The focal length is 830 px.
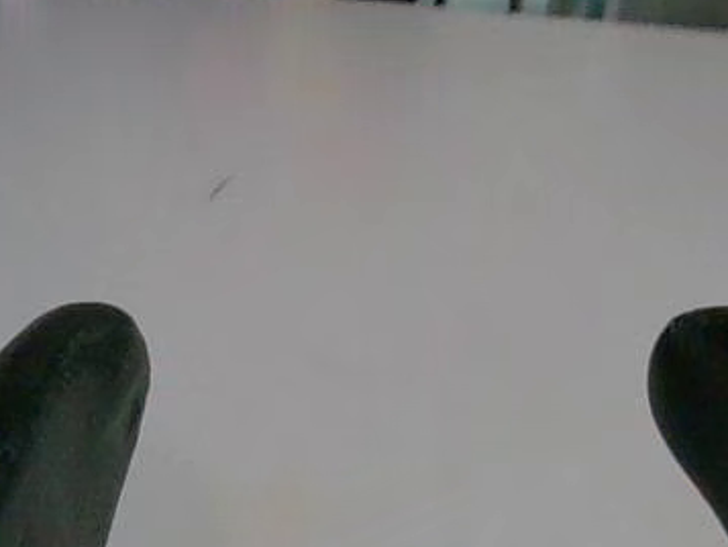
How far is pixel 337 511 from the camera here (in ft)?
0.51

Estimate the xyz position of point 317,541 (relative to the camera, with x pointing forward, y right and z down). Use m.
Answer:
(0.148, -0.009, 0.049)

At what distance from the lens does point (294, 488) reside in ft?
0.52

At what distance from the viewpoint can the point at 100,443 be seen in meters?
0.08

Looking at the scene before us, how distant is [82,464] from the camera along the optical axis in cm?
7.8

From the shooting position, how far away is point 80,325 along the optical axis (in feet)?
0.28

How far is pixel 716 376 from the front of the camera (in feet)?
0.30

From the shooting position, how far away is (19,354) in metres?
0.08

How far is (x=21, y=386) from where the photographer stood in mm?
73

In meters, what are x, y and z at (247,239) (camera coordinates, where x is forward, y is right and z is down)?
(0.254, -0.036, -0.010)

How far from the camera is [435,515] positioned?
0.16m

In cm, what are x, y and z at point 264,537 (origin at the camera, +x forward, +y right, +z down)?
(14.8, -1.8, 4.8)
